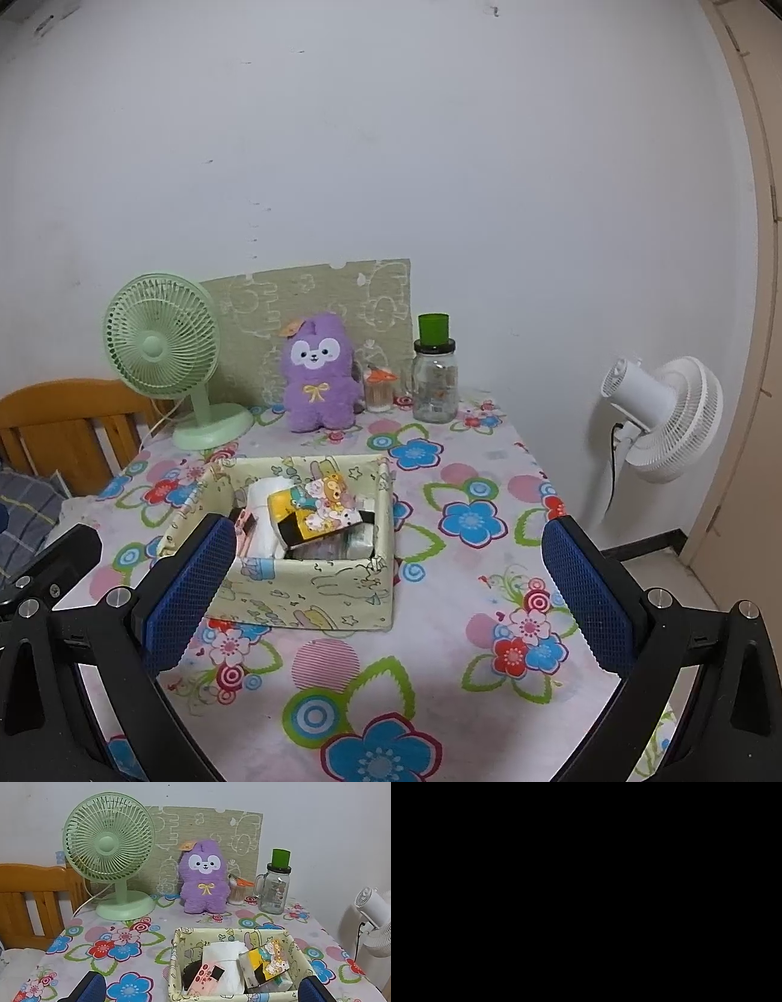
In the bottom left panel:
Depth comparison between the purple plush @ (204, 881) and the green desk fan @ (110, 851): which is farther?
the purple plush
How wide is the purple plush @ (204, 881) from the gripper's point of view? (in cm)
13.1 cm
